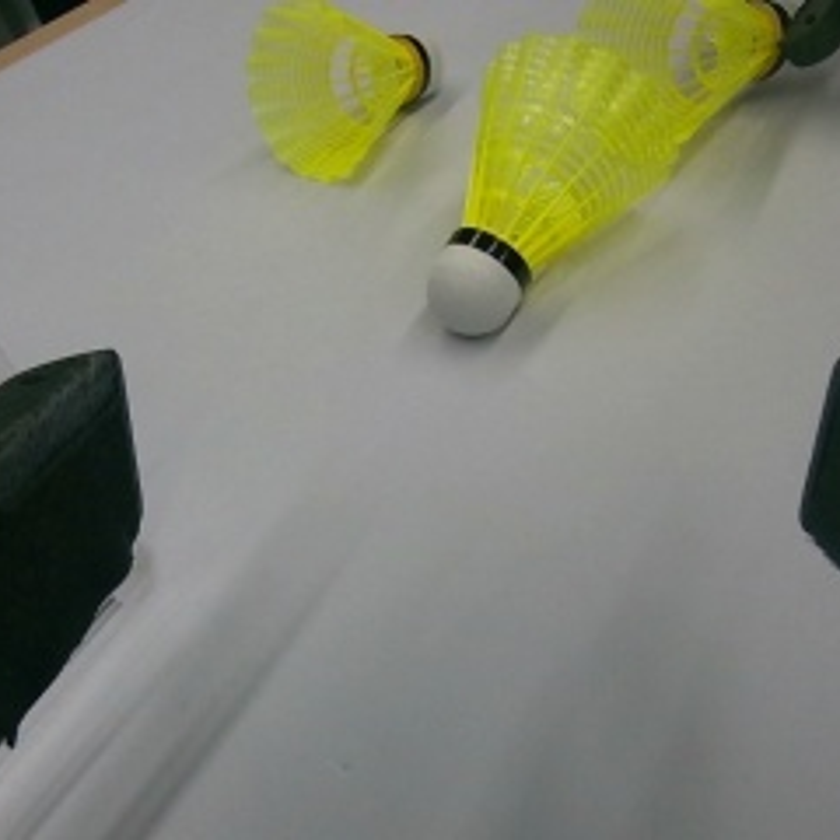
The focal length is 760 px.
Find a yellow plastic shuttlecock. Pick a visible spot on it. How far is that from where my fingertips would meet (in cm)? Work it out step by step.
Where the fingertips would meet: at (484, 434), depth ≈ 11.2 cm
Yellow plastic shuttlecock: at (337, 75), depth ≈ 29.9 cm
Ahead = object depth - fingertip depth = 29.9 - 11.2 = 18.7 cm
Right of the fingertips ≈ -4.1 cm
Down from the fingertips ≈ -13.8 cm
Straight-line distance = √(ahead² + right² + down²) = √(18.7² + (-4.1)² + (-13.8)²) = 23.6 cm
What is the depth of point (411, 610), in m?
0.17
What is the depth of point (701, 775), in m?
0.14
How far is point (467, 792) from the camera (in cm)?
14.1
